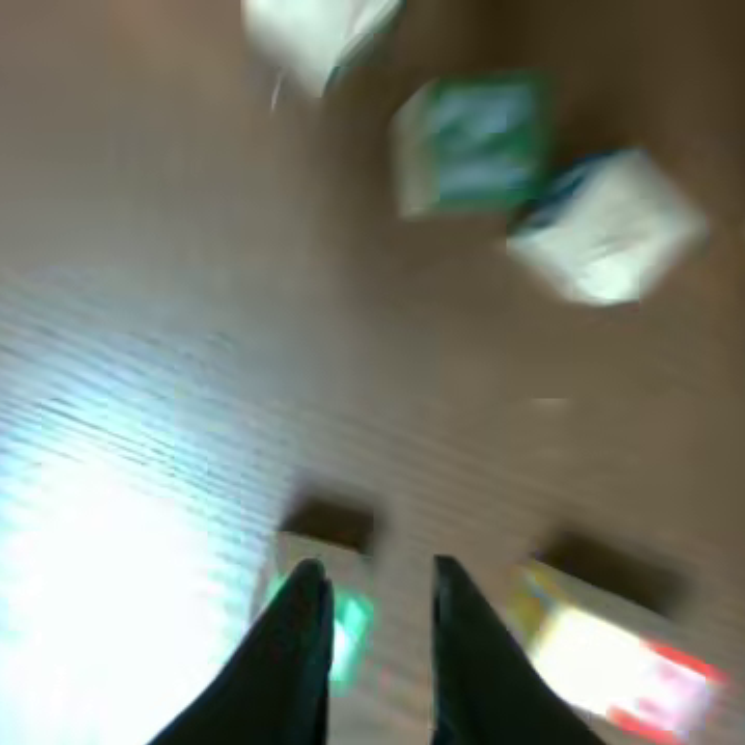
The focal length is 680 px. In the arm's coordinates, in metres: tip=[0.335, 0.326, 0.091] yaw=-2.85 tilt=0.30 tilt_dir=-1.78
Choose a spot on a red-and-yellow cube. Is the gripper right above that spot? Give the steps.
Red-and-yellow cube: pixel (621, 669)
Spot straight below the gripper: (315, 433)
Offset right in the picture ≈ 0.086 m
Offset up in the picture ≈ -0.065 m
Picture right, in the arm's axes = (cos(yaw), sin(yaw)) = (cos(-2.85), sin(-2.85)) = (-0.958, -0.287)
Picture up, in the arm's axes = (-sin(yaw), cos(yaw)) = (0.287, -0.958)
Move = offset right × picture right + offset up × picture up = 0.086 × (-0.958, -0.287) + (-0.065) × (0.287, -0.958) = (-0.101, 0.038) m
Goal = tip + move = (0.335, 0.326) + (-0.101, 0.038) = (0.234, 0.364) m
Distance to move = √((-0.101)² + 0.038²) = 0.108 m
Lined up (within 0.02 m)? 0.108 ≥ 0.02, so no
